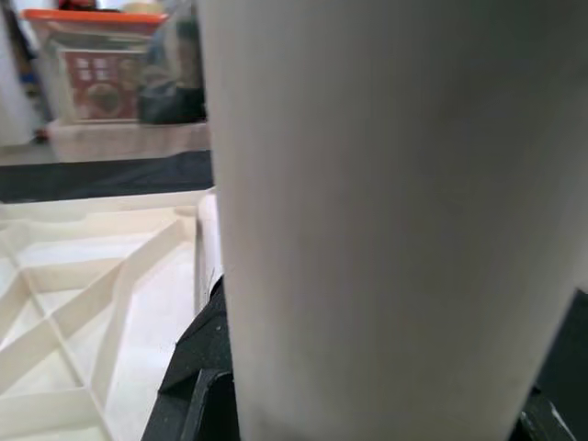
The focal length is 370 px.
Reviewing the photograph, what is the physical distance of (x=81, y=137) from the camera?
0.956 meters

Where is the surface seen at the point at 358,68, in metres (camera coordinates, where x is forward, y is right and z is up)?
(0.040, 0.007, 0.016)

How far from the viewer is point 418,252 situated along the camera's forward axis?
0.154 feet

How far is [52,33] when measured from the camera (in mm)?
882

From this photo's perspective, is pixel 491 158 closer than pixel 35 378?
Yes

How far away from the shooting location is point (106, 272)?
345 mm

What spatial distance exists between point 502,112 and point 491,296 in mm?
24

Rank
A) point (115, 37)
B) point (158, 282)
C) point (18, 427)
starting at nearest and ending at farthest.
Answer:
point (18, 427) → point (158, 282) → point (115, 37)

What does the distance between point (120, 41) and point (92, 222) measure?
2.219 feet

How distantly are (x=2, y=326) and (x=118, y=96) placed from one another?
812mm

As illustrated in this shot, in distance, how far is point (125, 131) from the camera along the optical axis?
0.977m

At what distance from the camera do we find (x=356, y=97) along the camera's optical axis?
0.041m

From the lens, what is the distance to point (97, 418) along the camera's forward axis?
222mm

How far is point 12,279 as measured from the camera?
1.132ft

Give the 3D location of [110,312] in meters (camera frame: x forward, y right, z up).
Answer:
(0.304, -0.151, -0.079)

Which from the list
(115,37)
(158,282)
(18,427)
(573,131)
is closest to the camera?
(573,131)

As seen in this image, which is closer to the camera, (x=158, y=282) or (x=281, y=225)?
(x=281, y=225)

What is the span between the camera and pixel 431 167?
4.3cm

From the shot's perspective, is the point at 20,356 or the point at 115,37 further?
the point at 115,37

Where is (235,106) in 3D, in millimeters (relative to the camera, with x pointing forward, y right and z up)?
(47, -7, 14)

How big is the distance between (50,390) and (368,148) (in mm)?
288

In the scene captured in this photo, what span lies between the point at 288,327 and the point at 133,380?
9.25 inches

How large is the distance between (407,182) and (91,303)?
1.103 feet
